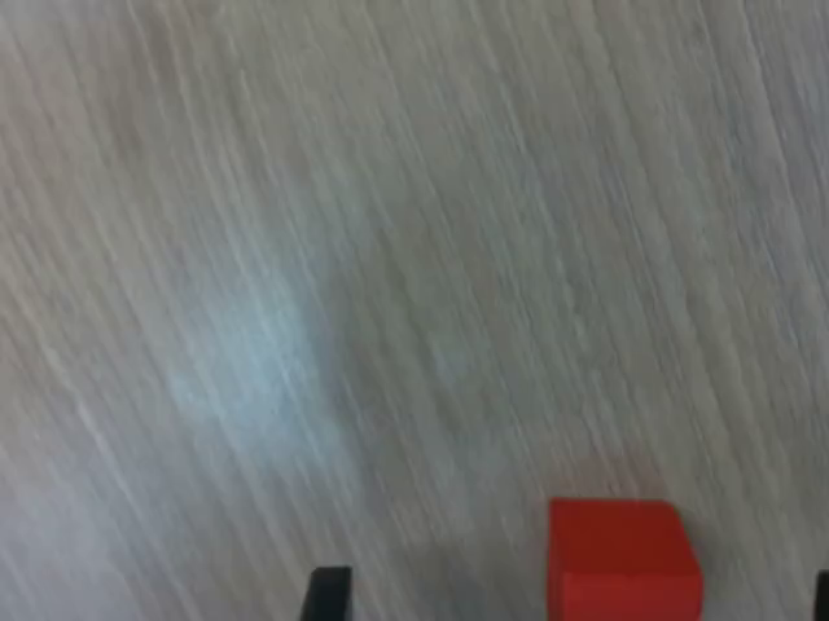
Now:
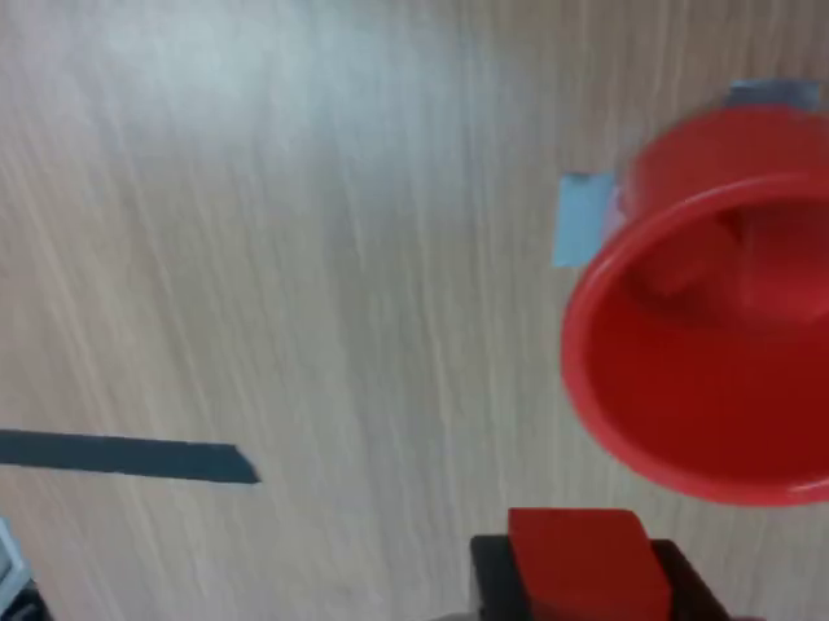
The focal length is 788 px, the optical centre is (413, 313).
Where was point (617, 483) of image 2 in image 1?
out of view
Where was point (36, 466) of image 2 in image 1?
out of view
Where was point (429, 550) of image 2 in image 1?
out of view
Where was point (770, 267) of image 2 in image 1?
out of view
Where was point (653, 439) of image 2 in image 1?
out of view
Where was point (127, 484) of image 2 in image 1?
out of view
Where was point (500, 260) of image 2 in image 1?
out of view
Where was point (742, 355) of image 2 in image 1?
out of view
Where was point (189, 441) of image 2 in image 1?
out of view
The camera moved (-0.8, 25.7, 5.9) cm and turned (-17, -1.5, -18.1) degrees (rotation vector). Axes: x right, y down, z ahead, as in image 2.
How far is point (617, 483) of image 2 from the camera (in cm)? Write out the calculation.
Same point in image 1: out of view, so can't triangulate
Depth ≈ 31.5 cm
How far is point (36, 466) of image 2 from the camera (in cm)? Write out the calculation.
Same point in image 1: out of view, so can't triangulate
Depth ≈ 39.1 cm
